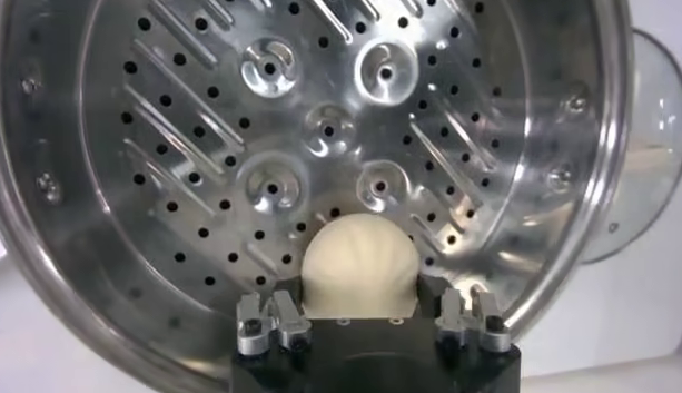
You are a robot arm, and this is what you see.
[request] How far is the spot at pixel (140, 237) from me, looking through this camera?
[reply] 22.4 centimetres
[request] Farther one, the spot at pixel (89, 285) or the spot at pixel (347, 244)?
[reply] the spot at pixel (347, 244)
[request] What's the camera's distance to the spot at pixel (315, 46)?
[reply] 22.0 centimetres
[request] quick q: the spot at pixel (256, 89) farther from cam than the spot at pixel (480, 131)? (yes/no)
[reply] no
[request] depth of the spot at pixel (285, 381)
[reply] 13.2 centimetres
